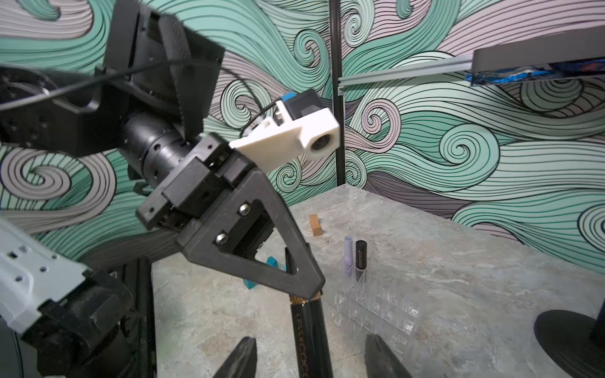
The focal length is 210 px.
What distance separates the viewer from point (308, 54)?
74.9cm

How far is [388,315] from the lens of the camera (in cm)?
34.4

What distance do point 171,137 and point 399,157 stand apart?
688mm

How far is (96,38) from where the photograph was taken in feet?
1.460

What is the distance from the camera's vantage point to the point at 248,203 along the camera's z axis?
12.6 cm

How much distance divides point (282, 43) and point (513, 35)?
1.899 ft

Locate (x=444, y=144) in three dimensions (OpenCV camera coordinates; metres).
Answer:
(0.377, -0.109, 0.586)

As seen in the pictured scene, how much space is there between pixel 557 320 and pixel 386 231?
0.277m

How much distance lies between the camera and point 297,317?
0.126 meters

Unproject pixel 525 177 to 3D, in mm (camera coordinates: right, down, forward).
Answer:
(486, -17, 474)

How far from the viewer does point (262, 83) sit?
686 millimetres

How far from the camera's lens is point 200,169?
12.1 centimetres

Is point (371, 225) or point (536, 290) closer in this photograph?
point (536, 290)

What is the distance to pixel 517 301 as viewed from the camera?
1.119ft

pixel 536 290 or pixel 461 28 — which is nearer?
pixel 536 290

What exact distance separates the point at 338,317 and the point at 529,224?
485 millimetres

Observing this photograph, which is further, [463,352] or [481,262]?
[481,262]

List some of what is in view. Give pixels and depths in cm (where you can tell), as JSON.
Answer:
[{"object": "pale lavender tube", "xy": [347, 255], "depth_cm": 44.5}, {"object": "black lipstick", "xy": [308, 334]}, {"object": "clear organizer", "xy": [377, 301]}]
